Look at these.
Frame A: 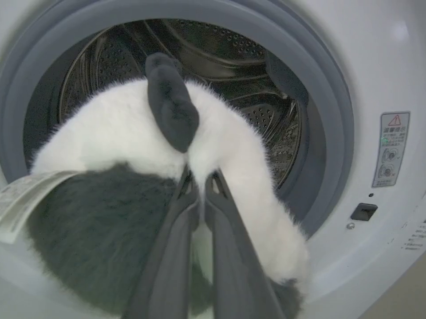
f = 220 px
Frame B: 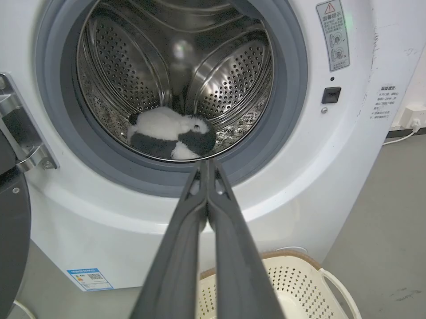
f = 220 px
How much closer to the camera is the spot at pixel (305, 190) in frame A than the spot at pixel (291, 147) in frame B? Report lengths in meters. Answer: 0.092 m
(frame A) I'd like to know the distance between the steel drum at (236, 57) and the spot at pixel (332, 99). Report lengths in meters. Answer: 0.391 m
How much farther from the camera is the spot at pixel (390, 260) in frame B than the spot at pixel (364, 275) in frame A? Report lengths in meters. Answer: 0.313 m
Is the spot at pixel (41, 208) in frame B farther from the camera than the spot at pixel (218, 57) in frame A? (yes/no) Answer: no
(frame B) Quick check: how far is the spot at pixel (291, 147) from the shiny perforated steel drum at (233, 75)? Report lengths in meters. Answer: 0.393 m
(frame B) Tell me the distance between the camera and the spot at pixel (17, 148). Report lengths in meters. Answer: 0.282 m
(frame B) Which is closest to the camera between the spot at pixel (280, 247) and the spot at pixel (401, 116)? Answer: the spot at pixel (280, 247)
